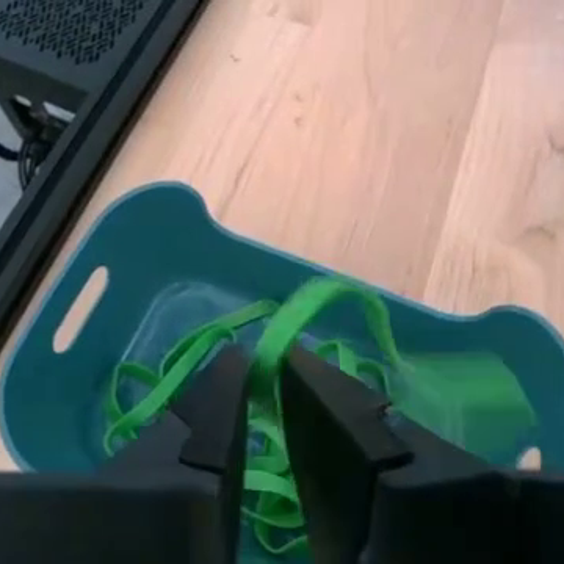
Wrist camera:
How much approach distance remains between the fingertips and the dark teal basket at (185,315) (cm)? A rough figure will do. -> 10
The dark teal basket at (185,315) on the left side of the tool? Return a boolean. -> True
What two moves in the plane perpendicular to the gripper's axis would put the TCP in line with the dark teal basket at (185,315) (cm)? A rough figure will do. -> left 2, down 3
